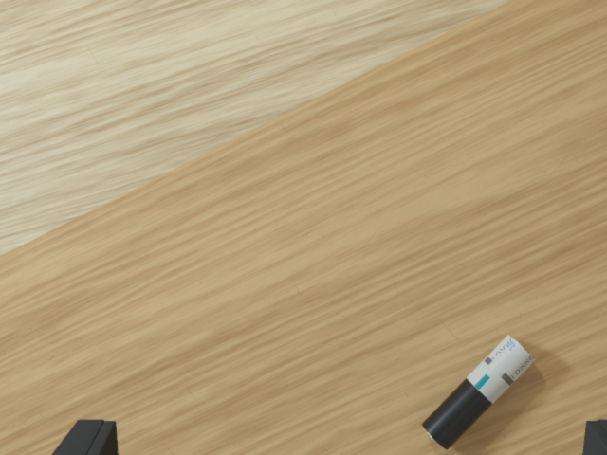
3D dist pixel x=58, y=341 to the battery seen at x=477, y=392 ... 24 cm
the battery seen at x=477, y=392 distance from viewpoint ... 37 cm
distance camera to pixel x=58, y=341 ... 44 cm
